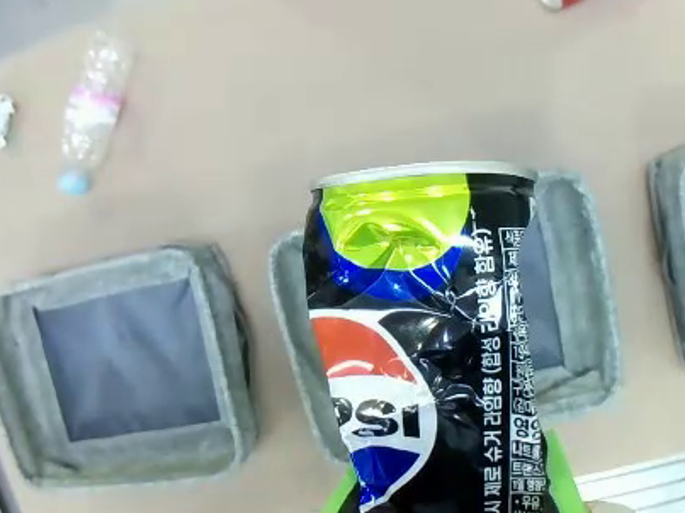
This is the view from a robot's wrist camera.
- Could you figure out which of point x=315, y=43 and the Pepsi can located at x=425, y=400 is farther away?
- point x=315, y=43
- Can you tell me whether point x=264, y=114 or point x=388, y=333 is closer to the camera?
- point x=388, y=333
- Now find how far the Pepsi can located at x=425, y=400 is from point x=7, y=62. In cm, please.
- about 72.6 cm
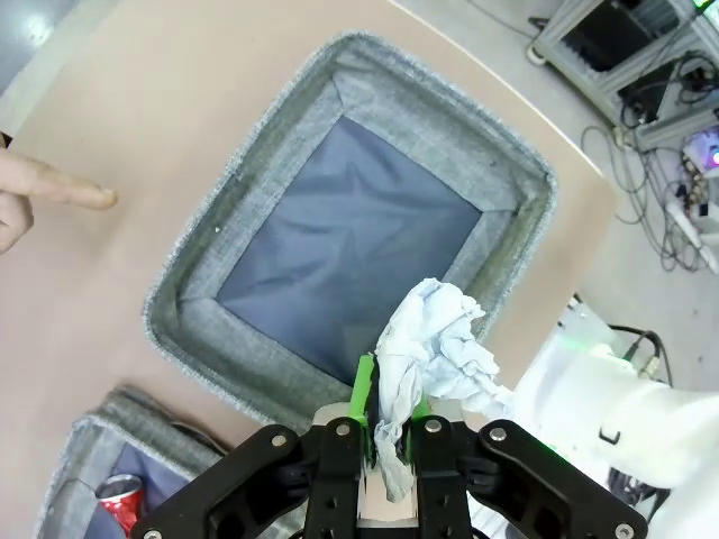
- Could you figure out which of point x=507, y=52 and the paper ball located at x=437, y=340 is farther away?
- point x=507, y=52
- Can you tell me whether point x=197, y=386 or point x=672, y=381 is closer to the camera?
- point x=197, y=386
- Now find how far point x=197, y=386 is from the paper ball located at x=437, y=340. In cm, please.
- about 27.8 cm
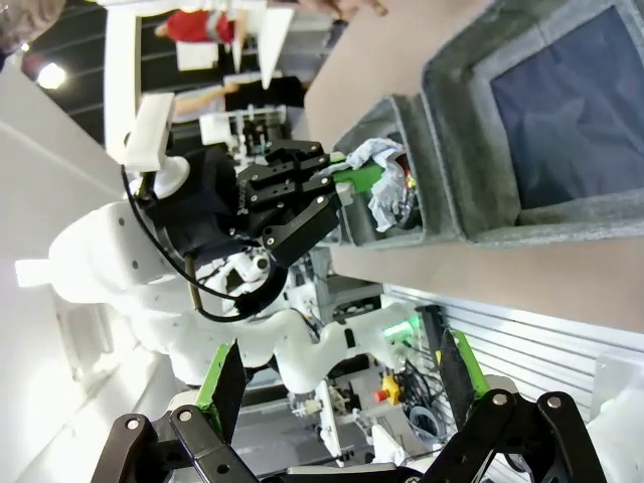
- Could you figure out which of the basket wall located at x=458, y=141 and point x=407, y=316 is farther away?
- point x=407, y=316
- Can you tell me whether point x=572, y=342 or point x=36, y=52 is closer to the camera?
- point x=572, y=342
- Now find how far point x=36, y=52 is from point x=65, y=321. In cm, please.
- about 531.0 cm
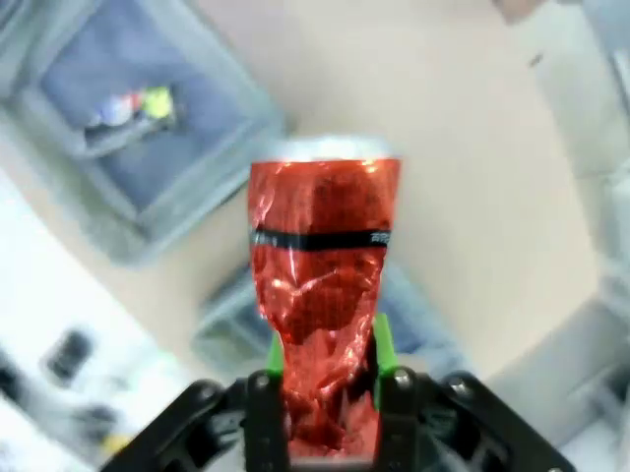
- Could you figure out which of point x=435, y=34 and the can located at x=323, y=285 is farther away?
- point x=435, y=34
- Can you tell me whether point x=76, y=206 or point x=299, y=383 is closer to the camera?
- point x=299, y=383
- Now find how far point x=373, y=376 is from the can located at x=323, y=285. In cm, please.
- about 3.8 cm
